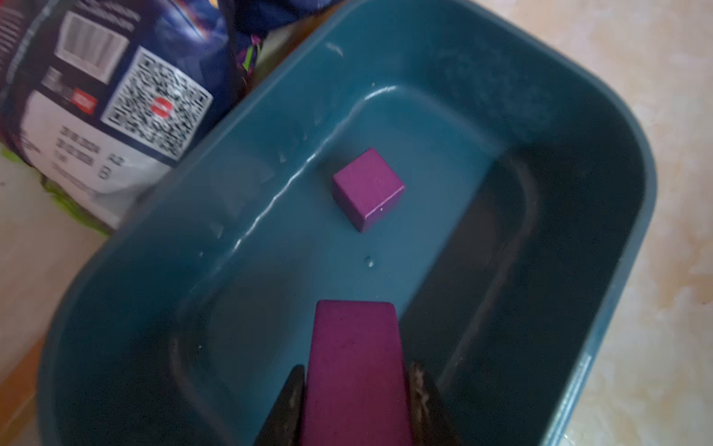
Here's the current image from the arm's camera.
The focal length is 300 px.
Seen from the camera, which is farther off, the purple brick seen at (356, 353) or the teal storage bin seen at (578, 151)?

The teal storage bin.

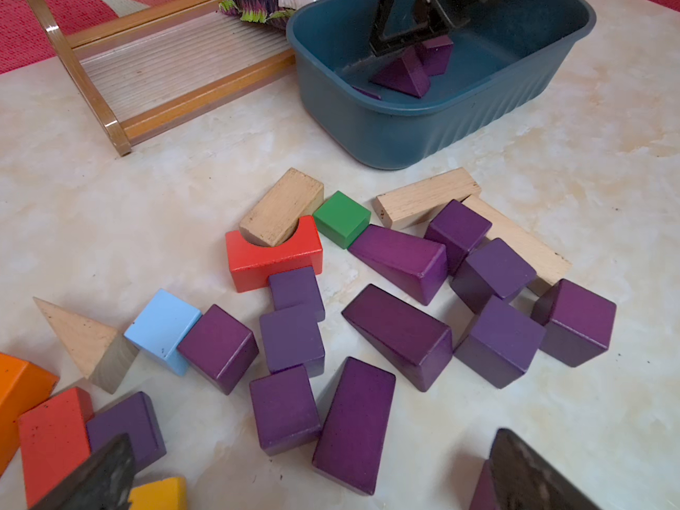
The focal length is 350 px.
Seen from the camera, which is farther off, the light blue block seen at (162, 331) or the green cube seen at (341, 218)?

The green cube.

